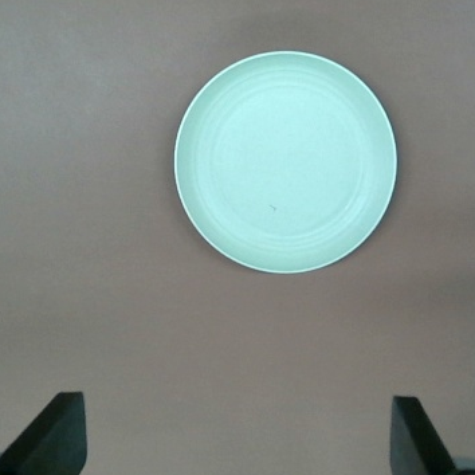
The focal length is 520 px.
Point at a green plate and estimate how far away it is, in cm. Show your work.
Location: (287, 146)
Endpoints: (285, 51), (285, 273)
Span in pixels = 273 - 51 = 222 px
Actual span: about 22.8 cm
Distance from the camera = focal length * actual span / span in pixels = 520 * 22.8 / 222 = 53.4 cm
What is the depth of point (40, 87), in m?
0.55
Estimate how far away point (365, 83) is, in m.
0.54
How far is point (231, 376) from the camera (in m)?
0.59
